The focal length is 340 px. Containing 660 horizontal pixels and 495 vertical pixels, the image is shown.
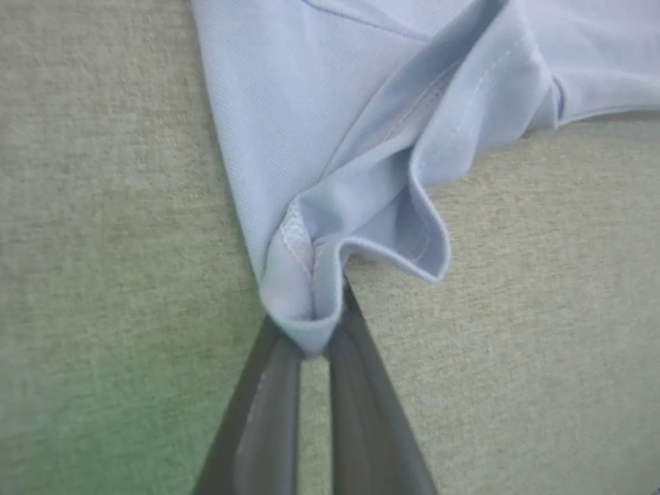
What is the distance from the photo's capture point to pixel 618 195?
0.160 meters

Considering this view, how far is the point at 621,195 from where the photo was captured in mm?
161

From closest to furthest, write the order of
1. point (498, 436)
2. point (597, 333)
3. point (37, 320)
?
point (37, 320) < point (498, 436) < point (597, 333)

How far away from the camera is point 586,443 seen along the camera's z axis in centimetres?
14.8

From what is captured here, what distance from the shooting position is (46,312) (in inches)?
3.23

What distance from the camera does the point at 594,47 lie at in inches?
5.84

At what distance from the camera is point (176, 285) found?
9.3 centimetres

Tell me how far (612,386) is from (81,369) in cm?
20.5

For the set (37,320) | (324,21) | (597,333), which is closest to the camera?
(37,320)

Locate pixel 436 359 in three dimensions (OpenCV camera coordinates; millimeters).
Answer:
(36, 38, 119)

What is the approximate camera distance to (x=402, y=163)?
4.21 inches

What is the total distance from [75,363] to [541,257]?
6.47 inches

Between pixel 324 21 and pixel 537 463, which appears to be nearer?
pixel 324 21

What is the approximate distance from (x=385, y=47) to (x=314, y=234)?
0.234 feet

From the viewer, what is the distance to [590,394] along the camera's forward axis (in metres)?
0.148

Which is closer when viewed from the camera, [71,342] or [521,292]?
[71,342]

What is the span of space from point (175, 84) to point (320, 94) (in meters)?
0.045

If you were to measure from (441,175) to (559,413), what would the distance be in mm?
110

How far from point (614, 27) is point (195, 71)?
193 millimetres

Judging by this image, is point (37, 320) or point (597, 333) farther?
point (597, 333)

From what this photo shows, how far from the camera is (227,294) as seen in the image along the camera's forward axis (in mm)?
97

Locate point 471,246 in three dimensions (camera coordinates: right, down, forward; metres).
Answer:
(0.052, -0.001, 0.127)

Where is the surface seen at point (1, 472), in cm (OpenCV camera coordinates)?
(-8.5, 5.9, 7.7)
